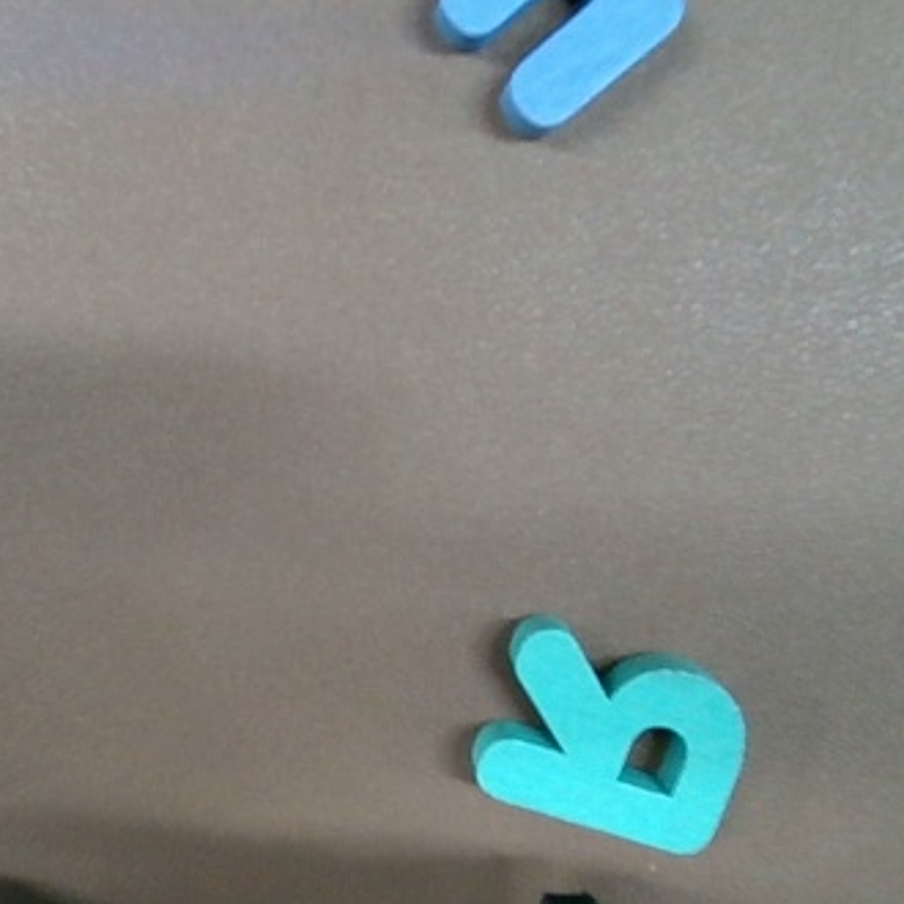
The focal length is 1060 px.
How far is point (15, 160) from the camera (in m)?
0.144
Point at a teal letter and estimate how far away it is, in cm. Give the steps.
Location: (614, 746)
Opposite edges: (537, 714), (738, 777)
Size in the image = √((738 - 537)² + (777 - 714)²) = 211 px
True size ≈ 2.9 cm
Distance = focal length × true size / size in the image = 1060 × 2.9 / 211 = 14.6 cm
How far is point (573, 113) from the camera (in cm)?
13.2
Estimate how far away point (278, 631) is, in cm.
15.2
